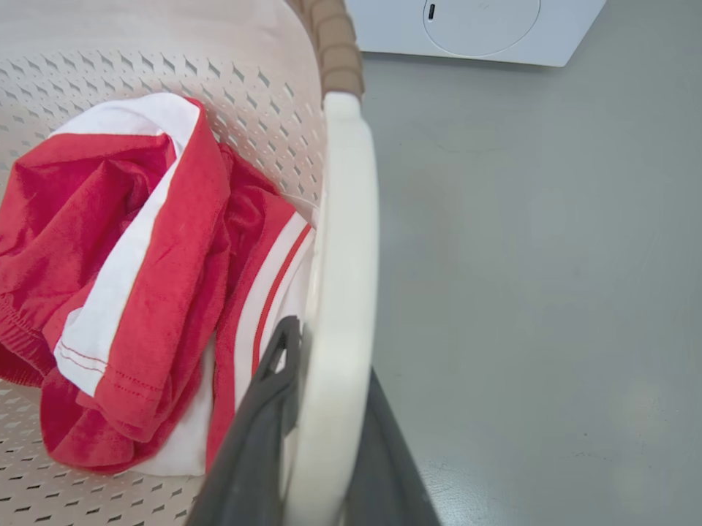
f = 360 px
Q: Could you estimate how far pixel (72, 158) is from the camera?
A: ~153 mm
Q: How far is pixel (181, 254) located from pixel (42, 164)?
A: ~86 mm
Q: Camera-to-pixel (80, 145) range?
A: ~156 mm
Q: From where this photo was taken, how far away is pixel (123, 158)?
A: ~159 mm
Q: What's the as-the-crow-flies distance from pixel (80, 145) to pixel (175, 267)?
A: ~81 mm
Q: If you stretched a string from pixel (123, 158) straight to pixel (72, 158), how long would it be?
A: ~22 mm
